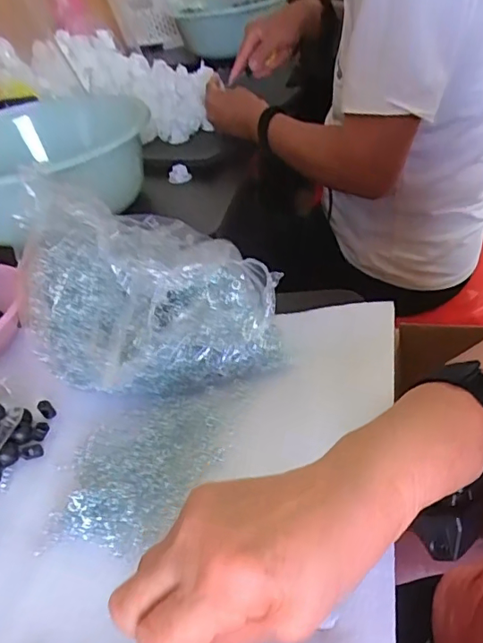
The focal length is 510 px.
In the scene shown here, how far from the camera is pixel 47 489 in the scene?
36.3cm

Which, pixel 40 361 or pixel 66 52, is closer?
pixel 40 361

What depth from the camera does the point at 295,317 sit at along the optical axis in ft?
1.505

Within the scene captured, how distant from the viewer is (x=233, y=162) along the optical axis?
879 millimetres

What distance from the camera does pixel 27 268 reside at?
47.3cm

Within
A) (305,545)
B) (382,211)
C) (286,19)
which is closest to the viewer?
(305,545)

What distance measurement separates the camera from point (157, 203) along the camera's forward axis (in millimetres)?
838

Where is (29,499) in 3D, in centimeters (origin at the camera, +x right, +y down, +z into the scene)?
(-14.2, 12.6, 36.1)

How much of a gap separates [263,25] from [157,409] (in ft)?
2.303

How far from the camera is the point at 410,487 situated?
213 mm

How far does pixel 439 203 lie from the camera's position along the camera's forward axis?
782 mm

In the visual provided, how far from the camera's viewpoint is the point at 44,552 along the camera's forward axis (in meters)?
0.320

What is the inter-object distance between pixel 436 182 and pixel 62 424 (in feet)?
2.008

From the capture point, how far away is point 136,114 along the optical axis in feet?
2.522

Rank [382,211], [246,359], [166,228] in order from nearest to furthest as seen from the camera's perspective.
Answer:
[246,359] → [166,228] → [382,211]

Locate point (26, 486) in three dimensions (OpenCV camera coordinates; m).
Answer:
(-0.148, 0.120, 0.374)

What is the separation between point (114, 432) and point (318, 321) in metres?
0.188

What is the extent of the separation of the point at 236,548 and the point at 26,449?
0.893ft

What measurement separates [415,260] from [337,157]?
8.95 inches

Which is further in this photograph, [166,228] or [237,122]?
[237,122]

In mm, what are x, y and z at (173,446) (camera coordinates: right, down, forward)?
(-46, 92, 365)

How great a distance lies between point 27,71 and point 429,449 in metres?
0.908
